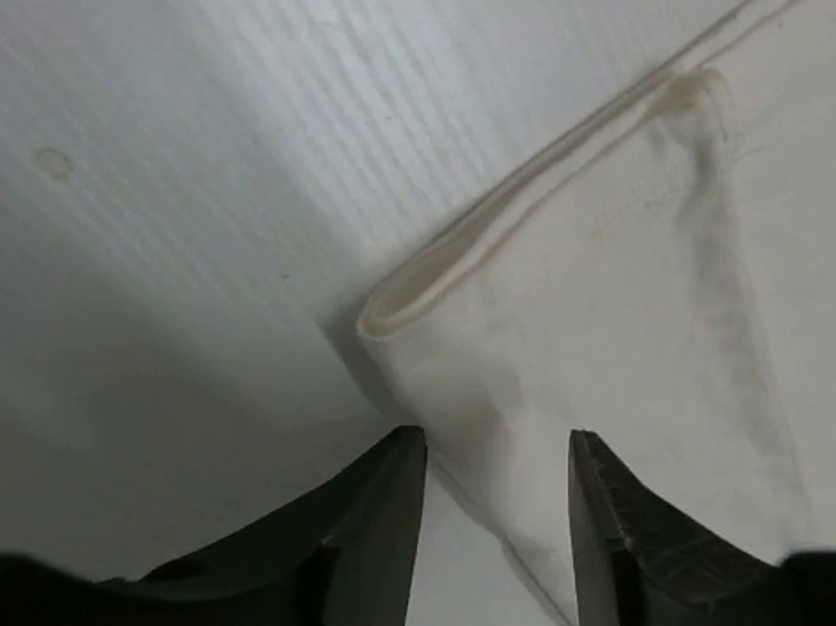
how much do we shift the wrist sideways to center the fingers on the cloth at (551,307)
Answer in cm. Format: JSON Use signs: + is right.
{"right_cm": 1.3}
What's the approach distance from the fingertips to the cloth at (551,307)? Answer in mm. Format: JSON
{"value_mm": 36}
